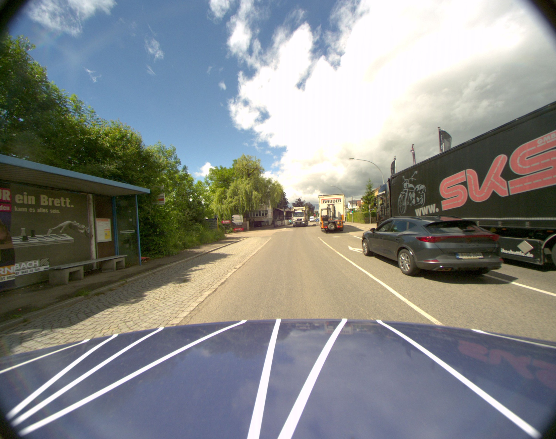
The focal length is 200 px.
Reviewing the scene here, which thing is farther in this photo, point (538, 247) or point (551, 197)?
point (538, 247)

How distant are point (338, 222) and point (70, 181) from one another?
1719cm

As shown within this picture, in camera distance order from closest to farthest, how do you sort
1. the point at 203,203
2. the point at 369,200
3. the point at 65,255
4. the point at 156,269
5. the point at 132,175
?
the point at 65,255, the point at 156,269, the point at 132,175, the point at 203,203, the point at 369,200

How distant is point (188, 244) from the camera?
12850 millimetres

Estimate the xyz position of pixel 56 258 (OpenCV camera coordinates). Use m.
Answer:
(-6.34, 1.04, 5.57)

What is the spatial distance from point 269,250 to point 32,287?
8032 mm

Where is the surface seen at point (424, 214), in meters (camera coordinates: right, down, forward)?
(6.63, -0.35, 8.91)

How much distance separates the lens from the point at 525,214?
16.7 feet

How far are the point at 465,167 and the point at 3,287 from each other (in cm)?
1362

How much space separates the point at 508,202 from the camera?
543cm

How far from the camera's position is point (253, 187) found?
116ft

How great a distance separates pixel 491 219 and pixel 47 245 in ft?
42.3

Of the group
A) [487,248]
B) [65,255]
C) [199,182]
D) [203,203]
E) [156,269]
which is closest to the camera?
[487,248]

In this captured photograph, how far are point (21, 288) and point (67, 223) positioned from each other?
1947 mm

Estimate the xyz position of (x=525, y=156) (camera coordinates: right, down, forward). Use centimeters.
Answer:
(630, -167, 500)

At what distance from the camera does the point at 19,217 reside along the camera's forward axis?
486cm

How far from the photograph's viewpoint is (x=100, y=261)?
6.79 meters

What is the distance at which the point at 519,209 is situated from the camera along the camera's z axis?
204 inches

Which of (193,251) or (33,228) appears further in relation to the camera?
(193,251)

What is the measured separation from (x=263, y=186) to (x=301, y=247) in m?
25.2

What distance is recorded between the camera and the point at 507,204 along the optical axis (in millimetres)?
5499

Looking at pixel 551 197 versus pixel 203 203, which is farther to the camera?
pixel 203 203

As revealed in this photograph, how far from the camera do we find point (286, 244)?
43.4ft
